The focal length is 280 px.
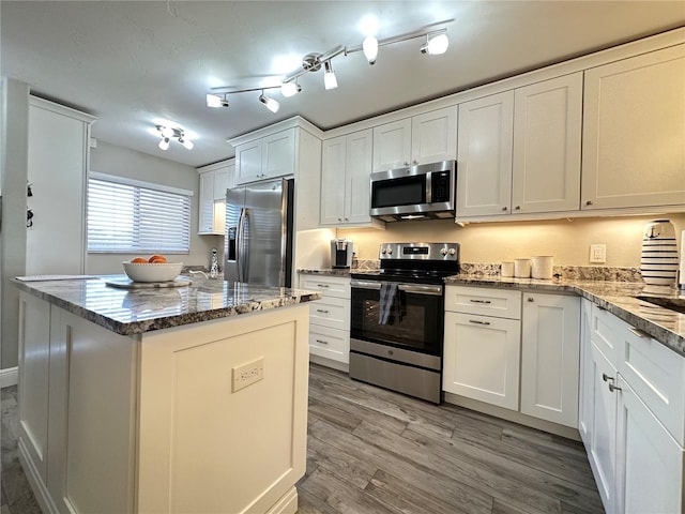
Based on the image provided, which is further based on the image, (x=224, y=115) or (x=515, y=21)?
(x=224, y=115)

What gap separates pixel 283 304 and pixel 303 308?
7.5 inches

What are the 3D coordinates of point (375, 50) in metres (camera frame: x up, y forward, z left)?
(1.13, 1.55, -0.18)

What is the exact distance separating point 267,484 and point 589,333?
66.7 inches

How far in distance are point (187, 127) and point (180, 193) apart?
4.71 ft

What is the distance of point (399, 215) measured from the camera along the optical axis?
2678 millimetres

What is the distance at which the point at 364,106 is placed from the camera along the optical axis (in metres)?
2.61

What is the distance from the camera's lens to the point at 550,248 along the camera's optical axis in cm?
228

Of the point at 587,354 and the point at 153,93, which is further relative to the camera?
the point at 153,93

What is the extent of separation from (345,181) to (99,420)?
261 cm

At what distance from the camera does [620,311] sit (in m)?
0.92

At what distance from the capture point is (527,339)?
1.82 m

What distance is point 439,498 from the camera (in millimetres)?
1282

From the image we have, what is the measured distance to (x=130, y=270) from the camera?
1.24 m

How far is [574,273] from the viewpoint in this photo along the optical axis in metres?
2.18

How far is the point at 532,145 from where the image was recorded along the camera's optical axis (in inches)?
80.9

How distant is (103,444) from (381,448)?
4.38 feet

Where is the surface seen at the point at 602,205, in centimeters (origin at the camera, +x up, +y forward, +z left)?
(34, 184, -169)

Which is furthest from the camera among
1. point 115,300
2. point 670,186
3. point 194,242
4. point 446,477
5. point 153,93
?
point 194,242

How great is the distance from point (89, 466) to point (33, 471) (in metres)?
0.78

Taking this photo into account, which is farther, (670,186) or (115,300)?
(670,186)

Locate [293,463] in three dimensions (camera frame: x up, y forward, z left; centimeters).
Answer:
(-86, 118, 20)

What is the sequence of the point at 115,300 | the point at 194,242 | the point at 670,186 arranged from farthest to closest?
the point at 194,242, the point at 670,186, the point at 115,300
